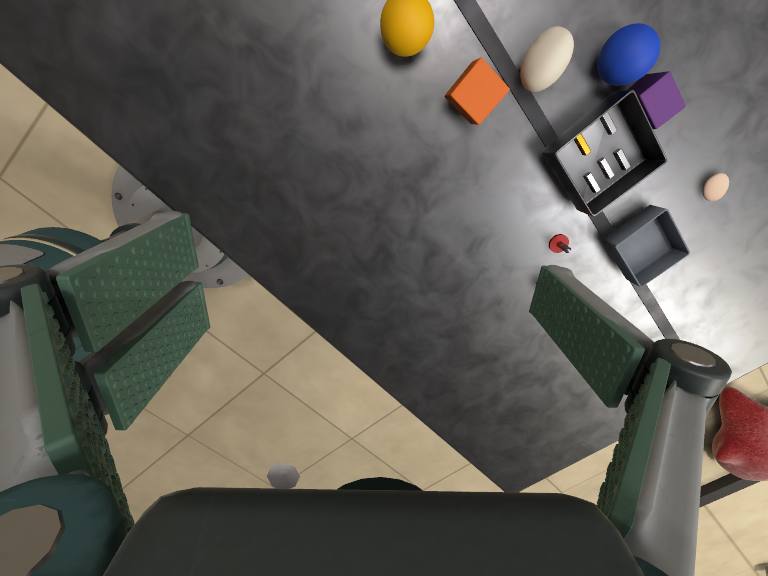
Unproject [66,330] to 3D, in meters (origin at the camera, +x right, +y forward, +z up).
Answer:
(-0.094, 0.106, -0.013)

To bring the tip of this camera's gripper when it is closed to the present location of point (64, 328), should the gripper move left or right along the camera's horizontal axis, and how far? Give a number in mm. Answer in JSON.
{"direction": "left", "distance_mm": 88}

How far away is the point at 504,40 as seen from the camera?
1.530ft

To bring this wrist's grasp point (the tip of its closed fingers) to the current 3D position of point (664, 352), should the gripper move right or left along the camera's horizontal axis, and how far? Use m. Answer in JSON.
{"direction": "right", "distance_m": 0.094}

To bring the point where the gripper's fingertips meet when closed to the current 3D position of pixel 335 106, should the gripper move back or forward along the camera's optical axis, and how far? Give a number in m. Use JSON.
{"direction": "forward", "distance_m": 0.319}

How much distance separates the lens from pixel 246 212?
21.95 inches

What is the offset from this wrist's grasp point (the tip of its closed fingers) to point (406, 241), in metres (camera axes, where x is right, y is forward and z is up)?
(0.043, 0.411, 0.074)

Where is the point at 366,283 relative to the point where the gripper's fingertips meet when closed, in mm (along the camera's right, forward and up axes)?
(-24, 443, 5)

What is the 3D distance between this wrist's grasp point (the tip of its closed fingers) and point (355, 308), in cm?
46.9

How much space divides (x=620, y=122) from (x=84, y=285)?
0.636 m

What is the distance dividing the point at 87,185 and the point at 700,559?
423.9 cm

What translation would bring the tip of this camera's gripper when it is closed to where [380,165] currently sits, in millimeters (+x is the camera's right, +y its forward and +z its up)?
(1, 356, 180)

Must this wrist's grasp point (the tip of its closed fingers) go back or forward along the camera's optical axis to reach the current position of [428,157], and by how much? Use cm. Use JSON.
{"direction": "forward", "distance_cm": 35.3}

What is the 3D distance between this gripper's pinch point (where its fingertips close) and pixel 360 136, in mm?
401

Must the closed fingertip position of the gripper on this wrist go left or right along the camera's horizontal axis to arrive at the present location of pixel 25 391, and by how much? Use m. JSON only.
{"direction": "left", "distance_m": 0.055}

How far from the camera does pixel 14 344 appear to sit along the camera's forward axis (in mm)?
72

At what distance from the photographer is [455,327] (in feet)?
2.181

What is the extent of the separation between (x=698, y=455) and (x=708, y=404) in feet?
0.102

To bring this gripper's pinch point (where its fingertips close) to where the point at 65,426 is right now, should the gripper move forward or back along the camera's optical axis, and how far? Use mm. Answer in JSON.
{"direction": "back", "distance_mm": 121}

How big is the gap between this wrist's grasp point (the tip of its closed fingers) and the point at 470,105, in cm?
38.5
